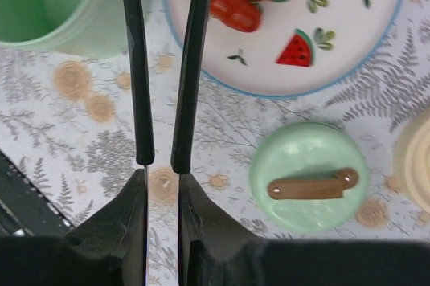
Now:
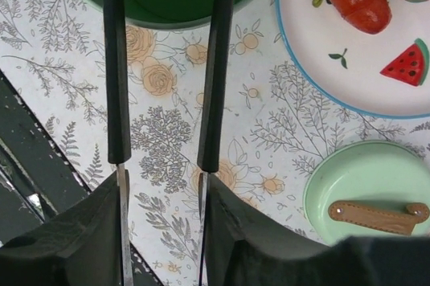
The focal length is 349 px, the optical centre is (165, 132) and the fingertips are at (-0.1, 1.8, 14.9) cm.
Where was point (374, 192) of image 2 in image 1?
[303, 166]
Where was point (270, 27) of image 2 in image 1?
[177, 47]
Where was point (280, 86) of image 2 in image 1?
[199, 92]
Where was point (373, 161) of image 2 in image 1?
[296, 140]
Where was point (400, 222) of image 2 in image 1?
[330, 187]
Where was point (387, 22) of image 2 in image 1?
[259, 20]
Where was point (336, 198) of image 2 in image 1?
[271, 179]
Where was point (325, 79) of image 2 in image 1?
[232, 78]
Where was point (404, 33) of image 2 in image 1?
[282, 27]
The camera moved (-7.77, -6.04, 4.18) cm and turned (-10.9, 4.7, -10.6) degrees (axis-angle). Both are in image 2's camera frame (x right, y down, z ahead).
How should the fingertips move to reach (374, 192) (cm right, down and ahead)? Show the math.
Match in image 1: (303, 166)
Lens distortion: small
With the camera's turn undone = (303, 166) rotated by (10.9, -4.7, 10.6) degrees = (268, 121)
Shift in x = 268 - 374 = -106 px
Pixels from centre = 268 - 165 = 103 px
Depth = (focal length · move right - pixels from centre · move ahead) / shift = (349 · (-7.77) - 103 · 4.18) / (-106) = (-2711.73 - 430.54) / (-106) = -3142.27 / (-106) = 29.6 cm
Right of the camera ≈ 18.0 cm
Down from the camera ≈ 5.1 cm
From the fingertips = (right, down, depth) - fingertips = (18.0, 5.1, 29.6) - (-0.1, 1.8, 14.9) = (18.1, 3.3, 14.7) cm
If I closed now, would that point be between the fingertips? no
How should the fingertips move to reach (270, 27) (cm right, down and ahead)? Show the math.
Match in image 1: (177, 47)
Lens distortion: small
With the camera's turn undone = (177, 47) rotated by (10.9, -4.7, 10.6) degrees = (171, -26)
Shift in x = 171 - 270 = -99 px
Pixels from centre = 171 - 165 = 6 px
Depth = (focal length · move right - pixels from centre · move ahead) / shift = (349 · (-7.77) - 6 · 4.18) / (-99) = (-2711.73 - 25.08) / (-99) = -2736.81 / (-99) = 27.6 cm
Right of the camera = (x - centre x) · depth / focal length = (270 - 165) · 27.6 / 349 = 8.3 cm
Down from the camera = (y - centre y) · depth / focal length = (27 - 132) · 27.6 / 349 = -8.3 cm
From the fingertips = (right, down, depth) - fingertips = (8.3, -8.3, 27.6) - (-0.1, 1.8, 14.9) = (8.4, -10.1, 12.7) cm
If I closed now, would that point be between the fingertips? no
